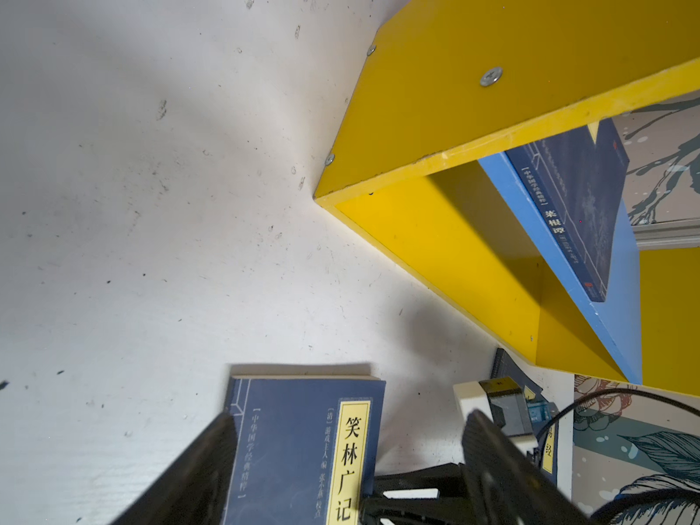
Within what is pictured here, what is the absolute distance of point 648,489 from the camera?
2.022 ft

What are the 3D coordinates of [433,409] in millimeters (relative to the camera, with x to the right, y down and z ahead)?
(94, 154, 336)

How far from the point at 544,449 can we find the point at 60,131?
2.296ft

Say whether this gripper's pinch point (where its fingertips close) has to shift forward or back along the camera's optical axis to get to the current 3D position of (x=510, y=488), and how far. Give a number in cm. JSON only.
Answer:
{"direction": "back", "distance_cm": 2.5}

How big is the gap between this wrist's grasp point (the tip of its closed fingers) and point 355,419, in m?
0.163

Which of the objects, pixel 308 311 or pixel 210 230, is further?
pixel 308 311

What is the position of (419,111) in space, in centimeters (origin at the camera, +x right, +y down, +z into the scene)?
(4.3, -8.7, 18.1)

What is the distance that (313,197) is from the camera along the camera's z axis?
0.238m

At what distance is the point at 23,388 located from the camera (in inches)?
5.24

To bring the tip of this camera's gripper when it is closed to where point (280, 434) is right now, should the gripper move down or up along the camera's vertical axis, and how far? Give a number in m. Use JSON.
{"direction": "down", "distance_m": 0.059}

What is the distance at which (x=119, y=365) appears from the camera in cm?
15.6

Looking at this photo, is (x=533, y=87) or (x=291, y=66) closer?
(x=533, y=87)

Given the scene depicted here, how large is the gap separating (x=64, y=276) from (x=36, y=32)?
0.111 m

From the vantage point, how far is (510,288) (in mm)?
463

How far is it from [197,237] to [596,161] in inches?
11.24

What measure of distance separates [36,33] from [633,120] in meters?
0.784

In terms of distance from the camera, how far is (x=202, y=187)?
18.6cm

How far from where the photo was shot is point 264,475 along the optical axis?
19.3cm

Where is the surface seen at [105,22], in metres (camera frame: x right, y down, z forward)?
(-0.133, -0.122, 0.157)

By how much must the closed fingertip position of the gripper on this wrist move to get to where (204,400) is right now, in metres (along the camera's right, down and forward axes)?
(-0.088, 0.030, 0.086)

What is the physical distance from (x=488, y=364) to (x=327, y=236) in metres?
0.322

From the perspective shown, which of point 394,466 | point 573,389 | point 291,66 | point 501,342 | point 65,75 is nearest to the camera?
point 65,75

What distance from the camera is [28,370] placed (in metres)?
0.134

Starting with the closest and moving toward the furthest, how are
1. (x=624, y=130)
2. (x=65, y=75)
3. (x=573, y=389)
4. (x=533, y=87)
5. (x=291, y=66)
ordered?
1. (x=533, y=87)
2. (x=65, y=75)
3. (x=291, y=66)
4. (x=624, y=130)
5. (x=573, y=389)

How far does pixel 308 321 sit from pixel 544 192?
0.571 feet

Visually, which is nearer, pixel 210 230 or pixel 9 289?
pixel 9 289

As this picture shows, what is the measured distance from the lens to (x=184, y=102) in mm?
181
